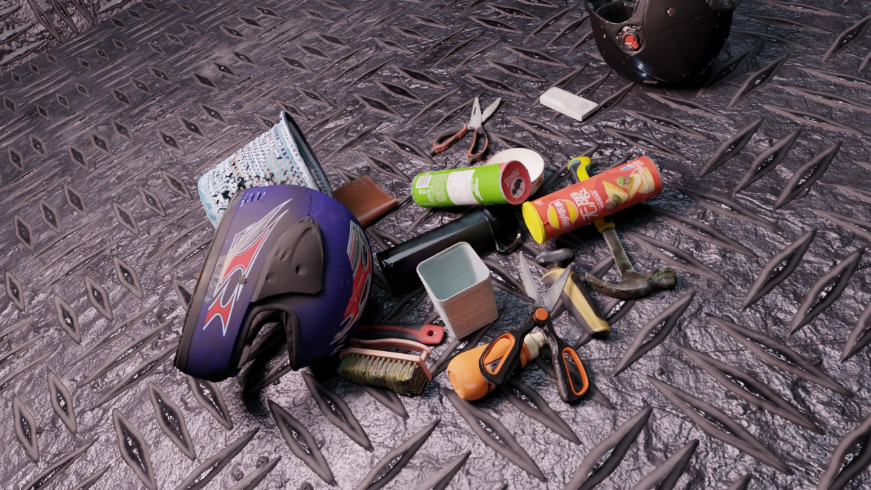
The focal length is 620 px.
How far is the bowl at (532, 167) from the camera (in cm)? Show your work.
Opposite edges: (494, 154), (541, 184)
True span across the view: about 10.2 cm
Apparent span = sqrt((541 - 494)^2 + (184 - 154)^2) = 56 px
Distance from the camera = focal length * true span / apparent span = 620 * 10.2 / 56 = 112.9 cm
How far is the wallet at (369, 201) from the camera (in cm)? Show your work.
Opposite edges: (349, 182), (381, 216)
True span across the view: about 9.2 cm
Apparent span = sqrt((381 - 349)^2 + (216 - 182)^2) = 47 px
Distance from the camera = focal length * true span / apparent span = 620 * 9.2 / 47 = 121.4 cm
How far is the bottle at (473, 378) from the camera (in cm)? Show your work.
Opposite edges: (451, 384), (544, 337)
True span across the view: about 14.9 cm
Apparent span = sqrt((544 - 451)^2 + (384 - 337)^2) = 104 px
Distance from the camera = focal length * true span / apparent span = 620 * 14.9 / 104 = 88.8 cm
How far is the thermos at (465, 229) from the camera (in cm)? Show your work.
Opposite edges: (383, 275), (517, 215)
True span across the view: about 24.7 cm
Apparent span = sqrt((517 - 383)^2 + (275 - 215)^2) = 147 px
Distance from the camera = focal length * true span / apparent span = 620 * 24.7 / 147 = 104.2 cm
